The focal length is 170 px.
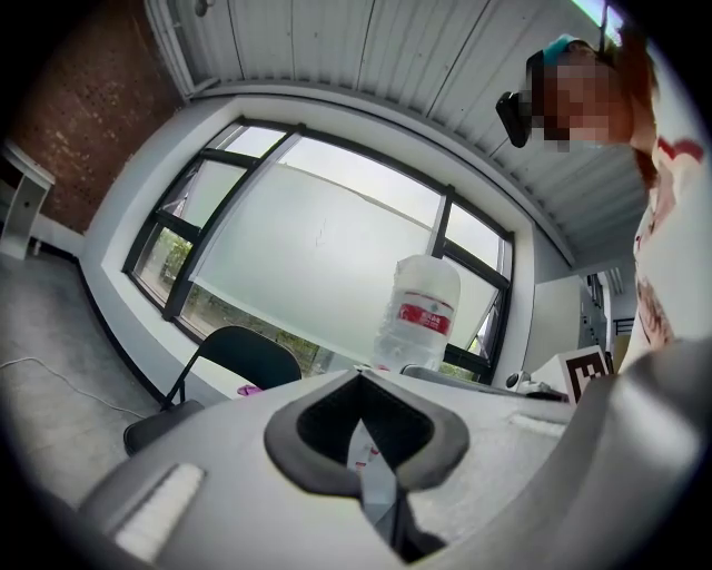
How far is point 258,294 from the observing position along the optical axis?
1048 mm

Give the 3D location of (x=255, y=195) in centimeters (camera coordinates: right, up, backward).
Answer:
(-84.9, 75.0, -116.4)

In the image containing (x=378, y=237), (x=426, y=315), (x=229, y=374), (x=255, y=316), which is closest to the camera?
(x=426, y=315)

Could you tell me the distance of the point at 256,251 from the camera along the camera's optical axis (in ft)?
3.591

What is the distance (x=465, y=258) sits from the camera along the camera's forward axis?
127.4cm

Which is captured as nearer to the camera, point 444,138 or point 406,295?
point 406,295

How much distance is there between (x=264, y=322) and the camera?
106.6 centimetres

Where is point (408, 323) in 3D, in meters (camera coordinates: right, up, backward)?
(0.158, -0.117, -0.505)

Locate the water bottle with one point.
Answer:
(419, 315)

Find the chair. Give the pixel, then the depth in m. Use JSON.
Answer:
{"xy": [246, 356], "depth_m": 0.570}

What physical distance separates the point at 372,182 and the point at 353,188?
0.195m

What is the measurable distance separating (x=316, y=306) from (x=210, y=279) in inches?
32.90

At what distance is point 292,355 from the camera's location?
0.605 m

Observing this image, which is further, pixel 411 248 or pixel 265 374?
pixel 411 248

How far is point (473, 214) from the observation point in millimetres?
1438

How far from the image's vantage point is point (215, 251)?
104.6cm

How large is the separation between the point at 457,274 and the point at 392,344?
0.345 metres

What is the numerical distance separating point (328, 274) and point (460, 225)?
1329 millimetres

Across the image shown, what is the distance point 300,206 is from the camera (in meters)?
1.198
